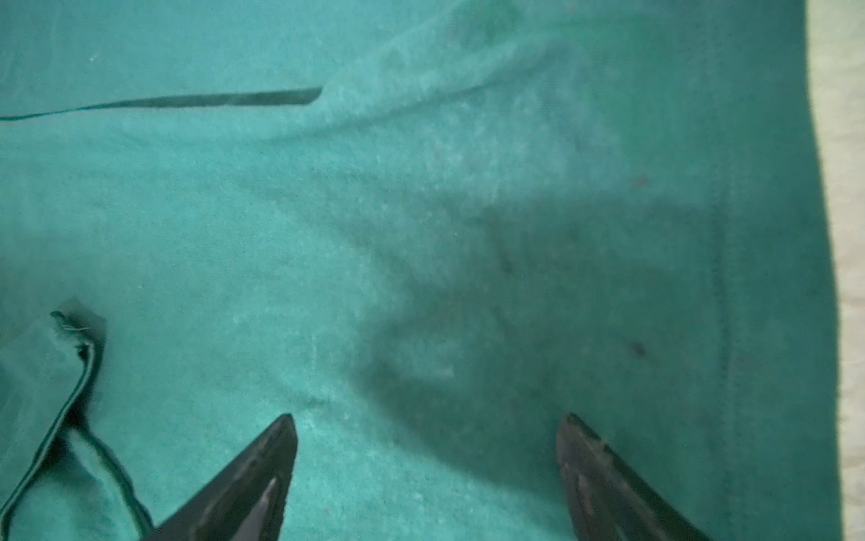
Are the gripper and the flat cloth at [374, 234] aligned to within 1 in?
nope
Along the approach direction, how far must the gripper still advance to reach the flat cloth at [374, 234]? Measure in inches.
2.0
